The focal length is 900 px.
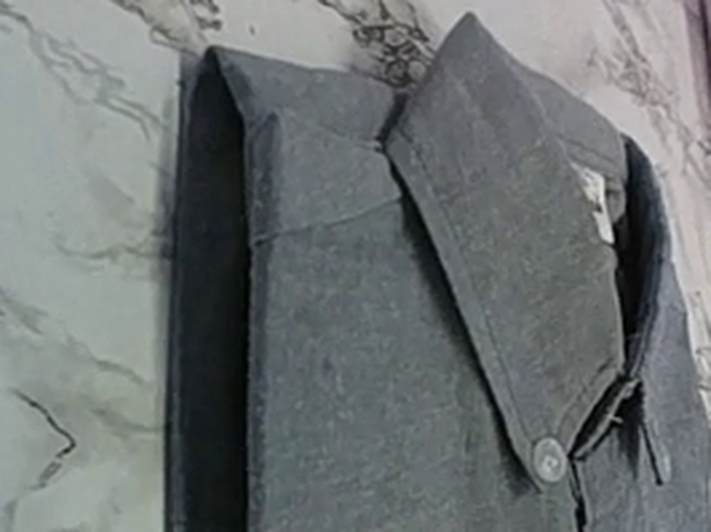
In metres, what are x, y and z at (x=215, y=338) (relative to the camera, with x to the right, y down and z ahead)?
(-0.030, 0.015, 0.188)

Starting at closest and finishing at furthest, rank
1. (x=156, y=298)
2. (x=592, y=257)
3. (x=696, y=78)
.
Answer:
(x=156, y=298) < (x=592, y=257) < (x=696, y=78)

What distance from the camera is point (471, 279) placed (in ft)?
0.719

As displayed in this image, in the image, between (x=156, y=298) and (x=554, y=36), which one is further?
(x=554, y=36)

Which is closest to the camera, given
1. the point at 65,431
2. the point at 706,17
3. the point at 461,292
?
the point at 65,431

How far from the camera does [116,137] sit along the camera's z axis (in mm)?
178

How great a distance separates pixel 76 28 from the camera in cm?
17.3

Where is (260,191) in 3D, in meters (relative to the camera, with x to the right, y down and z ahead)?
(-0.018, -0.015, 0.174)

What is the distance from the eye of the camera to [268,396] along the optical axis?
0.170 metres

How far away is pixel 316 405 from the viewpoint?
0.181 m

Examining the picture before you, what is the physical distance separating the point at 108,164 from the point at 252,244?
0.034 meters

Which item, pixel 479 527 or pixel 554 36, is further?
pixel 554 36

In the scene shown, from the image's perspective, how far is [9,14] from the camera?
0.161 meters

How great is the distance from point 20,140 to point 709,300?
17.19 inches

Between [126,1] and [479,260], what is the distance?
102mm

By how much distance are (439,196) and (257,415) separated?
0.251ft

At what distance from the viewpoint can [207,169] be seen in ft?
0.637

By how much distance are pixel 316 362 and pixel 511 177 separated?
2.96 inches

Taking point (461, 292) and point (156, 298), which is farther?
point (461, 292)

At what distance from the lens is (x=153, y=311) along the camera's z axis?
18.0cm

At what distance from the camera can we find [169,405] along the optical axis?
0.179 meters

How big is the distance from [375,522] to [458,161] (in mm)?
88

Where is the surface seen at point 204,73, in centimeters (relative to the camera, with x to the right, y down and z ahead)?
(-3.3, -4.3, 19.6)
